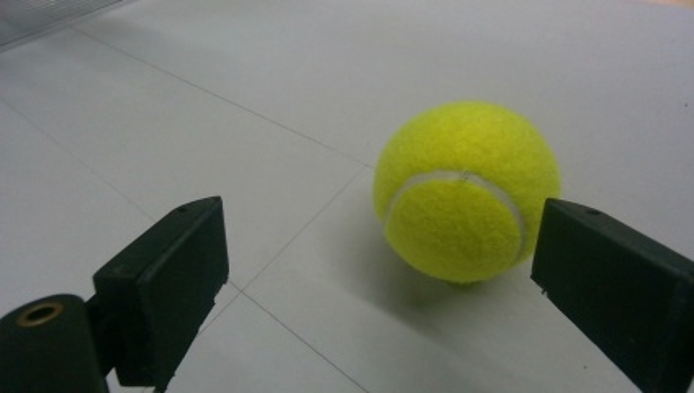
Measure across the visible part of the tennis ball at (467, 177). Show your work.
Real size ≈ 6.3 cm
Edges: (425, 273), (499, 107)
Apparent size = √((499 − 425)² + (273 − 107)²) = 182 px
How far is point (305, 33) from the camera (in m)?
0.31
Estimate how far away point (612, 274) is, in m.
0.07
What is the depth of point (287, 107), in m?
0.24
